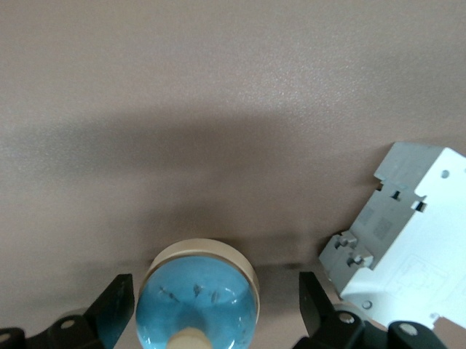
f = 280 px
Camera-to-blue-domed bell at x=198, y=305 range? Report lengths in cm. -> From the viewpoint of this photo, the blue-domed bell at x=198, y=305 is 11.9 centimetres away.
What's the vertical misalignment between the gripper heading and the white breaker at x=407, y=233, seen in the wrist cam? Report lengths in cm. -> In the wrist view, the vertical jog that puts the tool tip in line with the white breaker at x=407, y=233 is 4.3 centimetres up.
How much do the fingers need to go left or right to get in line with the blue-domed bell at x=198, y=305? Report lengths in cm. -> Relative to the jaws, the side-to-side position of the blue-domed bell at x=198, y=305 is 0.5 centimetres left.
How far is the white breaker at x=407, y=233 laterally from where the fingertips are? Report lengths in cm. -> Taken left-right from the claw, the white breaker at x=407, y=233 is located 7.9 centimetres right.
